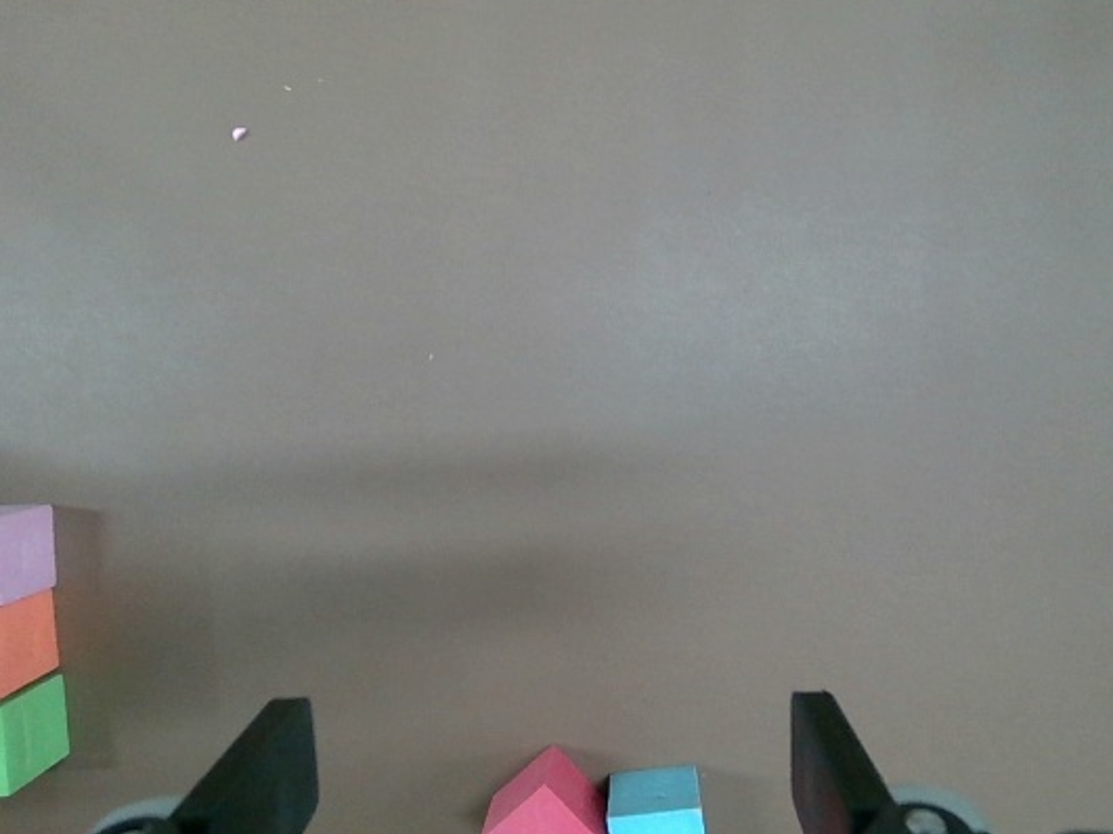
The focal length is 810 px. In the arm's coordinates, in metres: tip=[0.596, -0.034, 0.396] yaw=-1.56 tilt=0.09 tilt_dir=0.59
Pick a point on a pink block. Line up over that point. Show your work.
Pink block: pixel (546, 830)
Going straight down, the gripper lands at: (616, 473)
Offset right in the picture ≈ -0.046 m
Offset up in the picture ≈ -0.225 m
Picture right, in the arm's axes = (cos(yaw), sin(yaw)) = (cos(-1.56), sin(-1.56)) = (0.011, -1.000)
Picture up, in the arm's axes = (-sin(yaw), cos(yaw)) = (1.000, 0.011)
Move = offset right · picture right + offset up · picture up = -0.046 · (0.011, -1.000) + (-0.225) · (1.000, 0.011) = (-0.226, 0.044) m
Goal = tip + move = (0.596, -0.034) + (-0.226, 0.044) = (0.370, 0.010) m
Distance to move = √((-0.226)² + 0.044²) = 0.230 m
Lined up to begin with (within 0.02 m)? 0.230 ≥ 0.02, so no
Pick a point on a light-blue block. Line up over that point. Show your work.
Light-blue block: pixel (657, 824)
Going straight down, the gripper lands at: (616, 473)
Offset right in the picture ≈ 0.025 m
Offset up in the picture ≈ -0.222 m
Picture right, in the arm's axes = (cos(yaw), sin(yaw)) = (cos(-1.56), sin(-1.56)) = (0.011, -1.000)
Picture up, in the arm's axes = (-sin(yaw), cos(yaw)) = (1.000, 0.011)
Move = offset right · picture right + offset up · picture up = 0.025 · (0.011, -1.000) + (-0.222) · (1.000, 0.011) = (-0.222, -0.027) m
Goal = tip + move = (0.596, -0.034) + (-0.222, -0.027) = (0.374, -0.061) m
Distance to move = √((-0.222)² + (-0.027)²) = 0.224 m
Lined up to begin with (within 0.02 m)? 0.224 ≥ 0.02, so no
